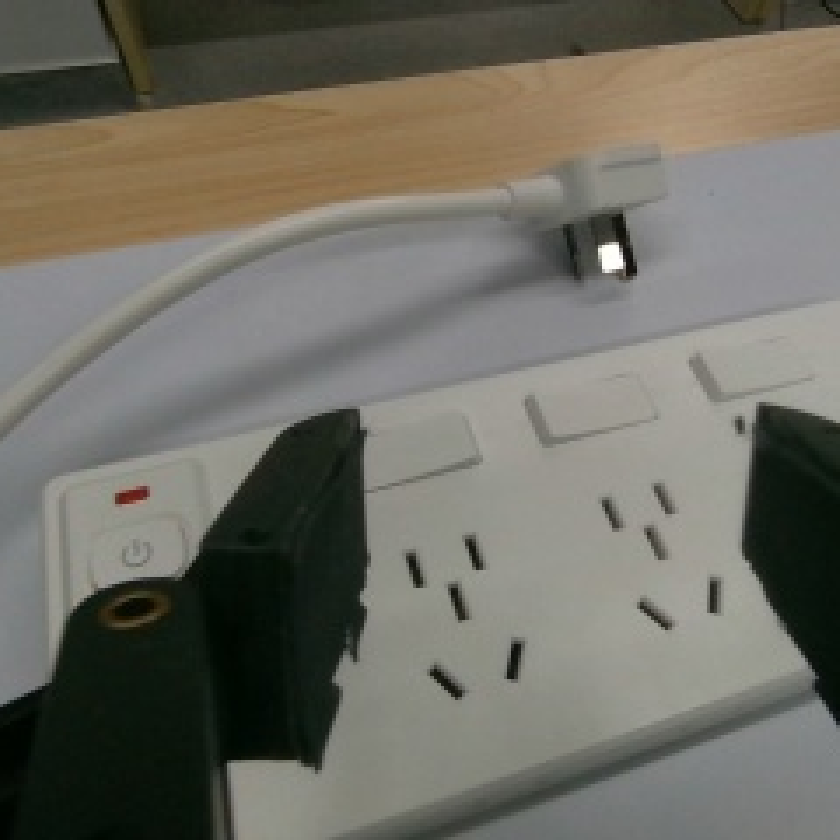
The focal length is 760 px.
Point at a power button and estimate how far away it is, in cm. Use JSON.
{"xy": [138, 551], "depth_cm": 15.0}
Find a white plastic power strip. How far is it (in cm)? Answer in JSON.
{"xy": [575, 642], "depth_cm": 14.9}
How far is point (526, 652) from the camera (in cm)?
14.8
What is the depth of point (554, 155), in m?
0.303
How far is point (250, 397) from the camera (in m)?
0.205
